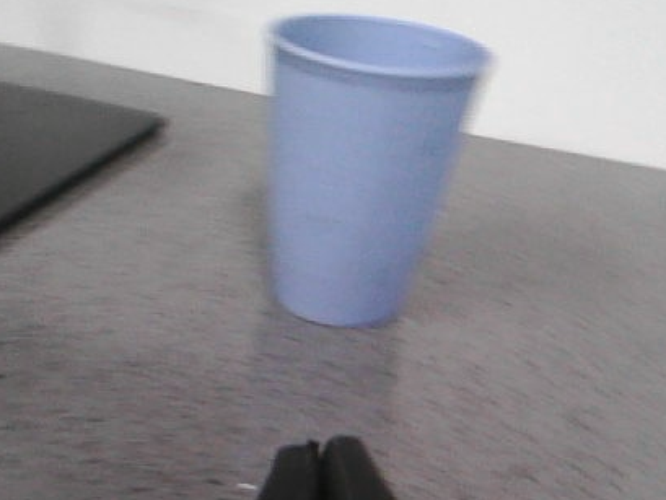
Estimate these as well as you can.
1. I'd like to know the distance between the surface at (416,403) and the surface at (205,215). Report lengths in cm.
approximately 16.8 centimeters
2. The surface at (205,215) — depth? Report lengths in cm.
approximately 40.2 centimeters
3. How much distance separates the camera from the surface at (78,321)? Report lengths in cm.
approximately 29.9 centimeters
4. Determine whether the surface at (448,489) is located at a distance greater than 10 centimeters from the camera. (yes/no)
yes
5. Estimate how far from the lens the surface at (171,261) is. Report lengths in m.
approximately 0.354 meters
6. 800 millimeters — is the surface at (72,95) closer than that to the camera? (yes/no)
yes
